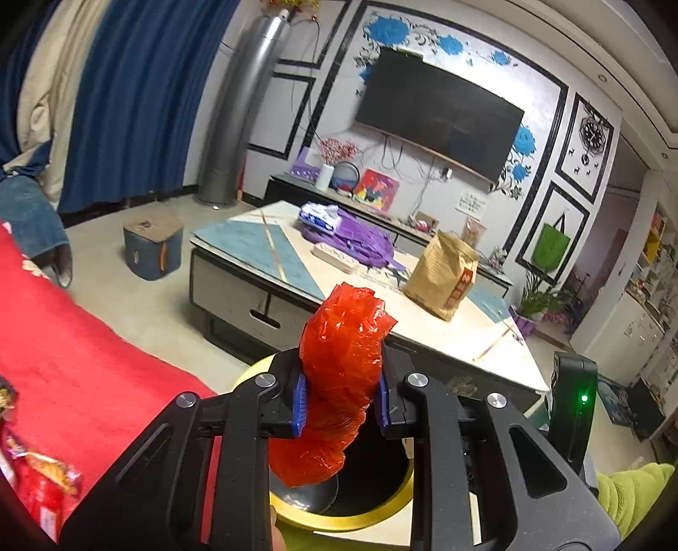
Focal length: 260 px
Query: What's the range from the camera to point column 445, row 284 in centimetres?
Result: 74
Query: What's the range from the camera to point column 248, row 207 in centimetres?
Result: 230
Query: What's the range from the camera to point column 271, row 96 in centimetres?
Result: 189
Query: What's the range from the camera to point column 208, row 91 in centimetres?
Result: 161
